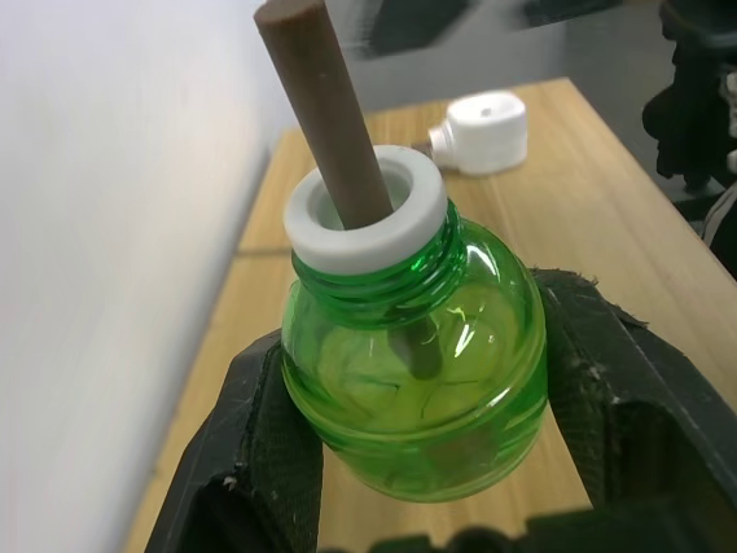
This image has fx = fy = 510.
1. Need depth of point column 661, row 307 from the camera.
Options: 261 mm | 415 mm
261 mm
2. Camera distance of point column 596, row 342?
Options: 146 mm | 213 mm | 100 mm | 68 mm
68 mm
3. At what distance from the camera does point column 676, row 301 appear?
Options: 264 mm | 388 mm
264 mm
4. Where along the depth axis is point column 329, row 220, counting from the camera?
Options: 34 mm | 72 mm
72 mm
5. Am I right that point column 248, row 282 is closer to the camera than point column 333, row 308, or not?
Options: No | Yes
No
